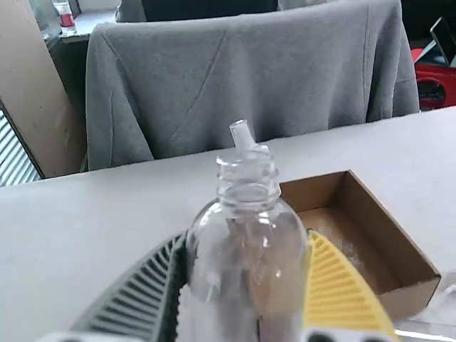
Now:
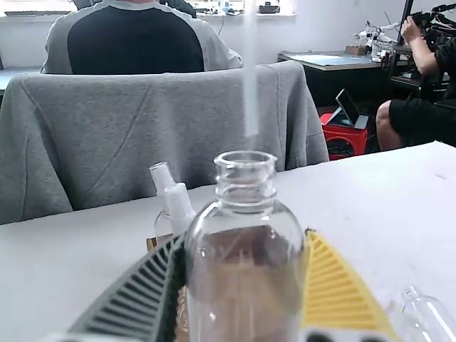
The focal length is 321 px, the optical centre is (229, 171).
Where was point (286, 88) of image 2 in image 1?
[376, 27]
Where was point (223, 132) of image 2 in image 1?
[300, 81]
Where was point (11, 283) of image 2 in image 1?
[107, 224]
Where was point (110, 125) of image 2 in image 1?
[187, 75]
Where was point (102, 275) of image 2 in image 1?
[185, 222]
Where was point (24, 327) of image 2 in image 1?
[121, 264]
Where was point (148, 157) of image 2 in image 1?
[223, 110]
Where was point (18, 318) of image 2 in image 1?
[116, 256]
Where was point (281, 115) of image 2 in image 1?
[368, 60]
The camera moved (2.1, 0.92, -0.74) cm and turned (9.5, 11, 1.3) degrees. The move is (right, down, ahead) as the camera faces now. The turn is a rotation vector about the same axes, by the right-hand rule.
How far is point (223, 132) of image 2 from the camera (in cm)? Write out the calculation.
Same point in image 1: (300, 81)
Lens distortion: small
With the camera's turn undone = (300, 81) rotated by (-9.5, -11, -1.3) degrees = (235, 137)
Shift in x = 235 - 223 = 12 px
Pixels from centre = 235 - 229 = 6 px
Depth = (focal length * move right - pixels from centre * move ahead) / shift = (321 * 2.1 - 6 * (-0.74)) / 12 = (674.1 - (-4.44)) / 12 = 678.54 / 12 = 56.5 cm
